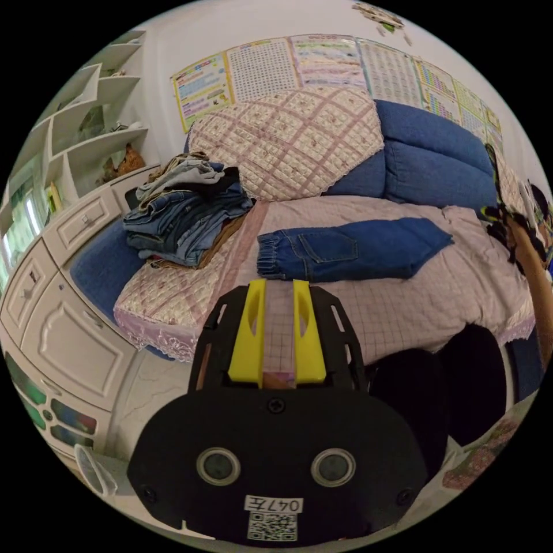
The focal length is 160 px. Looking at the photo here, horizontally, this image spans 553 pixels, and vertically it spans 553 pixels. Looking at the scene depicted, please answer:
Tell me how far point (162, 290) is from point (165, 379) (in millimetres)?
1193

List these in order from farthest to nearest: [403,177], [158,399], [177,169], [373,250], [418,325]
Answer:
[158,399] → [403,177] → [177,169] → [373,250] → [418,325]

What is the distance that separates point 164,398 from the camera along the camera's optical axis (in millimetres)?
1014

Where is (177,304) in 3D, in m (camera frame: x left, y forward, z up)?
(0.394, 0.565, -0.107)

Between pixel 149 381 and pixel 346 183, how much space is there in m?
2.473

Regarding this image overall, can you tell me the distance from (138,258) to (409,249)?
1.381 m

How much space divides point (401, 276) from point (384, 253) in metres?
0.101

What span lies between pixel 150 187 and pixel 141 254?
40.8cm

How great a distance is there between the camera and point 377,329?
0.366 metres

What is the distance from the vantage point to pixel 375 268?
1.513ft

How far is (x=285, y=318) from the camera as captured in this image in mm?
444

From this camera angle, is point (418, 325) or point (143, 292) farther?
point (143, 292)

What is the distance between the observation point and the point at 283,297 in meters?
0.492

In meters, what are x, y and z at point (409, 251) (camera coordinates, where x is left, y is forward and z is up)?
(-0.475, 0.458, 0.092)

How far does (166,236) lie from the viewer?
0.604 m

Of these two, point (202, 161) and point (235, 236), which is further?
point (235, 236)

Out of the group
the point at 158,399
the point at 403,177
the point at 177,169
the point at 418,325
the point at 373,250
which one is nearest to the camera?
the point at 418,325

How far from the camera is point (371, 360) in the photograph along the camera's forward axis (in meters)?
0.333

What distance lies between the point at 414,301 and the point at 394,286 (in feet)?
0.269

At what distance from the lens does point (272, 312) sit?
46.2 centimetres

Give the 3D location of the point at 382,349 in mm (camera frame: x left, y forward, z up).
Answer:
(-269, 334, -184)

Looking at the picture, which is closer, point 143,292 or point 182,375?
point 143,292

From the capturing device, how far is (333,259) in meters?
0.501
